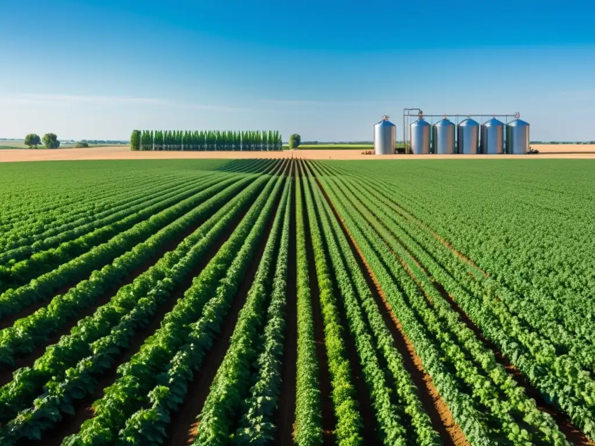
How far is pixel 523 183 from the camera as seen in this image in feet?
137

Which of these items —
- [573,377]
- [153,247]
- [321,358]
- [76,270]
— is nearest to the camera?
[573,377]

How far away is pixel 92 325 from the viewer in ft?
36.1

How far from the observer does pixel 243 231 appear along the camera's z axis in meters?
22.6

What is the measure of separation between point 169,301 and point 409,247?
423 inches

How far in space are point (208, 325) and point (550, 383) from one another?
316 inches

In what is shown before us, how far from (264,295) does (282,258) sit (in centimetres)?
423

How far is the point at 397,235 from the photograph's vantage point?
71.5ft

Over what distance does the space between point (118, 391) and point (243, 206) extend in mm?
24149

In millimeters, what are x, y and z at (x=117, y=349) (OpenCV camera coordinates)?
(-4322, 3042, 10430)

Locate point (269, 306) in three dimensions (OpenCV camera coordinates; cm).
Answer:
(-83, 251, 1304)

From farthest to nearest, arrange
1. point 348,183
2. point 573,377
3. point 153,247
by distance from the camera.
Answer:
point 348,183 → point 153,247 → point 573,377

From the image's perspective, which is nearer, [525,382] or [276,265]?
[525,382]

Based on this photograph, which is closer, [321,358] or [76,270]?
[321,358]

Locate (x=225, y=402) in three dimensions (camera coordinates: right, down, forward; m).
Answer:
(-1.37, 3.39, 8.23)

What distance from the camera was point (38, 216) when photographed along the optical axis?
77.2ft

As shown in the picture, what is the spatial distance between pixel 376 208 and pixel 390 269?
1320 cm

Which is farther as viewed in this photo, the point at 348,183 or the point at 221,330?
the point at 348,183

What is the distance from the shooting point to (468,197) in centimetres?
3247

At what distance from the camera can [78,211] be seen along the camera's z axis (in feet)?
84.5

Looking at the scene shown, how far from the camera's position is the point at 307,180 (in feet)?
172

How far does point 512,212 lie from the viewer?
2556cm

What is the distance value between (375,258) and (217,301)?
7.36 meters
